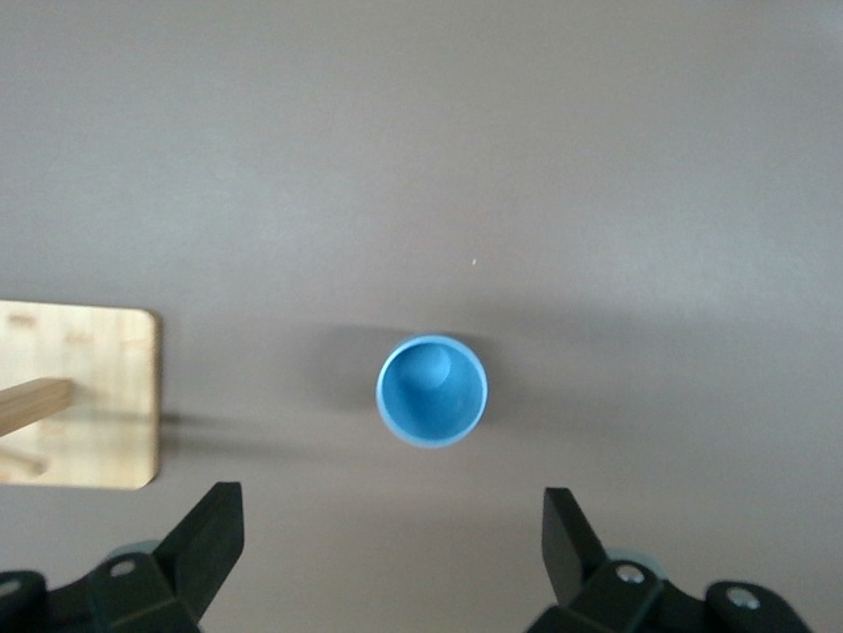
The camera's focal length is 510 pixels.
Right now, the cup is 302 mm from the gripper tips.
